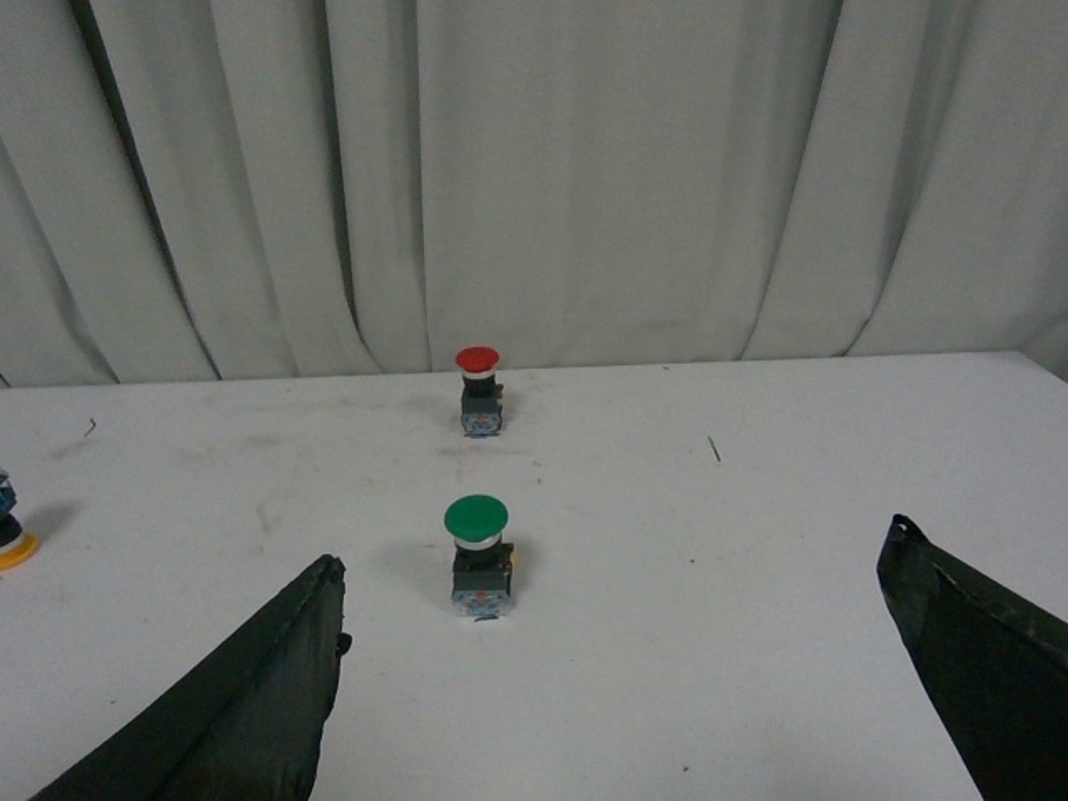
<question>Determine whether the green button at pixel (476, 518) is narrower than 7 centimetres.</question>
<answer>yep</answer>
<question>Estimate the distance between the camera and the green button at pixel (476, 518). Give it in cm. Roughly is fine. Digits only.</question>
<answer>39</answer>
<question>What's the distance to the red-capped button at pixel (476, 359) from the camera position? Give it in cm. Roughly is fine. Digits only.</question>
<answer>57</answer>
